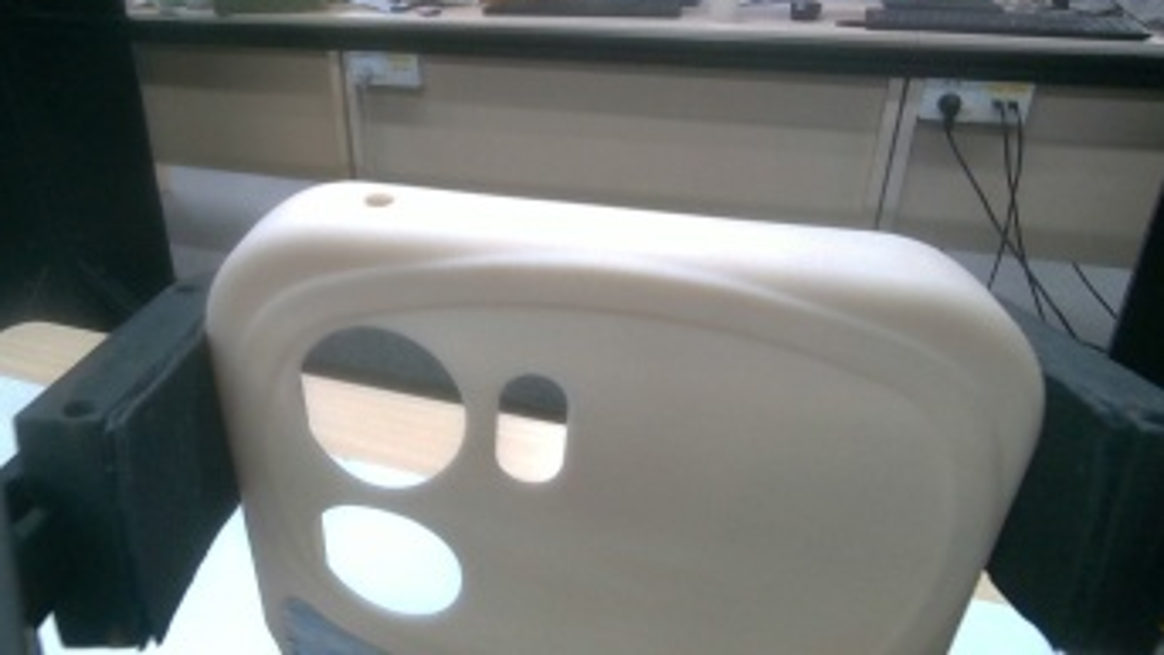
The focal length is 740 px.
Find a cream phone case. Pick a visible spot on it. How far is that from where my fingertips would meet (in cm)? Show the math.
Where the fingertips would meet: at (557, 291), depth ≈ 11.2 cm
Cream phone case: at (629, 436), depth ≈ 7.1 cm
Ahead = object depth - fingertip depth = 7.1 - 11.2 = -4.1 cm
Right of the fingertips ≈ 0.4 cm
Down from the fingertips ≈ 1.2 cm
Total distance = √(ahead² + right² + down²) = √((-4.1)² + 0.4² + 1.2²) = 4.3 cm
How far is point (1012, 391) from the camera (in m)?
0.065
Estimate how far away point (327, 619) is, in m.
0.087
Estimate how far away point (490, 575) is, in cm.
8.0
